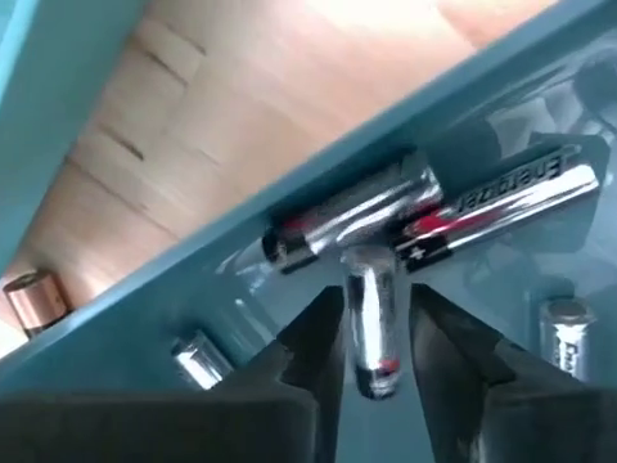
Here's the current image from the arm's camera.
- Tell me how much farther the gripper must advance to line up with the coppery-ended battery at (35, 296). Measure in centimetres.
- 2.8 centimetres
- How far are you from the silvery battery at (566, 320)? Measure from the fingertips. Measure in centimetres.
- 5.4 centimetres
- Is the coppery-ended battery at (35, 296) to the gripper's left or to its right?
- left
